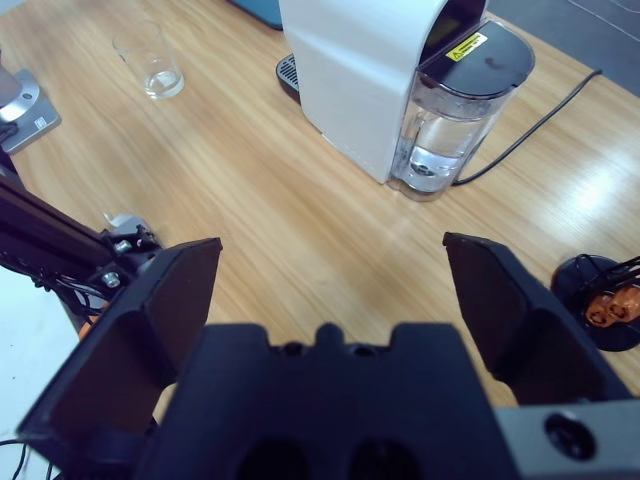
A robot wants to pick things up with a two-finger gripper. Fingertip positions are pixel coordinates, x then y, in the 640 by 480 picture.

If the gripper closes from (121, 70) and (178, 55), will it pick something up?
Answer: Yes

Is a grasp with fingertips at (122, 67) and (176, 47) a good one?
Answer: Yes

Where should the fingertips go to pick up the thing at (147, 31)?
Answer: [[121, 68], [175, 44]]

